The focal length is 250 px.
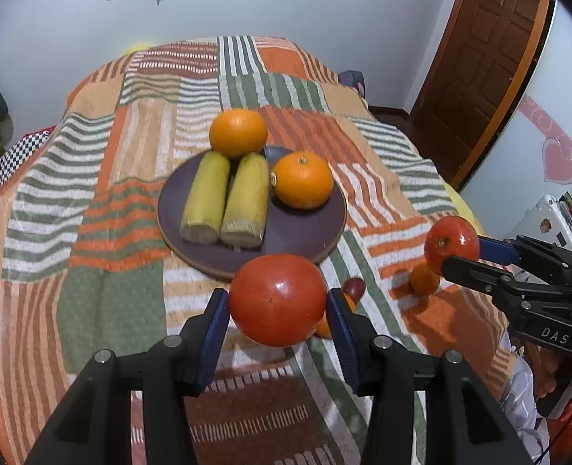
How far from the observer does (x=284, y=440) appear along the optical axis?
0.12 m

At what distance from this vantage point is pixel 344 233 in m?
0.24

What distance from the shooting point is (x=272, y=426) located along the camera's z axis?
0.407ft

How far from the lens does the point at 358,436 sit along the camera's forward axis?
114 mm

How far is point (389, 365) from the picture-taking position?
6.3cm

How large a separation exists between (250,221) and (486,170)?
1318 millimetres

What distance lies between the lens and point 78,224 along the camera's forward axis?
0.20m

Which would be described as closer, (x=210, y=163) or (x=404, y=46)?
(x=210, y=163)

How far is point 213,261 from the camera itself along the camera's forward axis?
195mm

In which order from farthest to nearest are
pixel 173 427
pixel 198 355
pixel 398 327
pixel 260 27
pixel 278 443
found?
pixel 260 27, pixel 398 327, pixel 278 443, pixel 198 355, pixel 173 427

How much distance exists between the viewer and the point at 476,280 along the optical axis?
0.12 metres

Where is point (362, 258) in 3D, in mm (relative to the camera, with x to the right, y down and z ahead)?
(74, 25, 228)

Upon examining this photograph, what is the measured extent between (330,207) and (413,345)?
157 millimetres

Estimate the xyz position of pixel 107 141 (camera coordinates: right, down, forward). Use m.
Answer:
(-0.266, -0.135, 0.279)

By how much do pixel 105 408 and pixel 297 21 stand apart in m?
1.58

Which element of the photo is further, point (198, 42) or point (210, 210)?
point (198, 42)

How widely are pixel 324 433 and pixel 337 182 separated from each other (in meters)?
0.24

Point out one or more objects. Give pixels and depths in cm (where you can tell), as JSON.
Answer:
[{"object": "red tomato", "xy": [277, 299], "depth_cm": 10.2}, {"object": "dark plum", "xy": [354, 287], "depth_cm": 19.4}, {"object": "dark plate", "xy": [302, 237], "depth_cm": 23.0}, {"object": "wooden door", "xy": [488, 68]}, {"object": "striped patchwork cloth", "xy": [109, 221], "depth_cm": 21.1}, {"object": "orange", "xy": [302, 180], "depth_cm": 22.8}]
